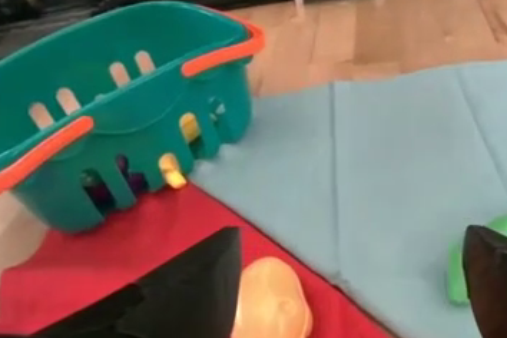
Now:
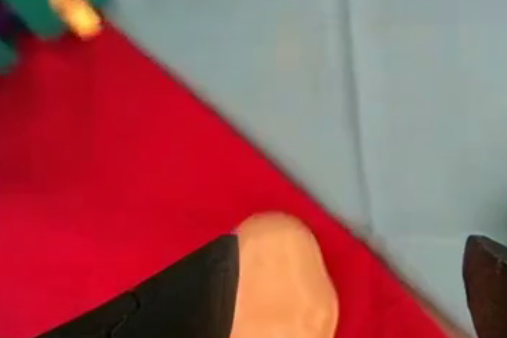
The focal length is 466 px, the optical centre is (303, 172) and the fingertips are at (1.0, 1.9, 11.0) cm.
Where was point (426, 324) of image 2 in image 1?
out of view
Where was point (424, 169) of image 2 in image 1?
[381, 241]
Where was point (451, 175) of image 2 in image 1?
[401, 243]
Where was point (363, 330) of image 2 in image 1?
out of view
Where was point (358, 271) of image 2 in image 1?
[330, 304]
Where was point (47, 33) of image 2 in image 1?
[155, 186]
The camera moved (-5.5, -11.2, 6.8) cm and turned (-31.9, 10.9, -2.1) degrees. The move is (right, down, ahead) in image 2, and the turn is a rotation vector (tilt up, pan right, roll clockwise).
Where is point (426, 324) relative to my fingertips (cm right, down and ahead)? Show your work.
Match in image 1: out of view, so can't triangulate
Estimated depth ≈ 17.5 cm
Right of the camera = (x - centre x) · depth / focal length = (426 - 303) · 17.5 / 466 = 4.6 cm
Down from the camera = (y - centre y) · depth / focal length = (324 - 172) · 17.5 / 466 = 5.7 cm
Offset = (right, down, depth) - fingertips = (4.6, 5.7, 17.5) - (1.0, 1.9, 11.0) = (3.6, 3.8, 6.5) cm
Between the fingers? no
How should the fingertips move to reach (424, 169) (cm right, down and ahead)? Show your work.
Match in image 1: (381, 241)
Lens distortion: small
Without the rotation = (381, 241) rotated by (31.9, -10.9, 2.1) degrees = (294, -29)
Parallax in y = -29 - 169 = -198 px
Pixels from centre = -29 - 172 = -201 px
Depth = (focal length · move down - pixels from centre · move ahead) / parallax = (466 · (-11.2) - (-201) · 6.8) / (-198) = (-5219.2 - (-1366.8)) / (-198) = -3852.4 / (-198) = 19.5 cm
Right of the camera = (x - centre x) · depth / focal length = (424 - 303) · 19.5 / 466 = 5.1 cm
Down from the camera = (y - centre y) · depth / focal length = (169 - 172) · 19.5 / 466 = -0.1 cm
Offset = (right, down, depth) - fingertips = (5.1, -0.1, 19.5) - (1.0, 1.9, 11.0) = (4.1, -2.0, 8.5) cm
Between the fingers? no
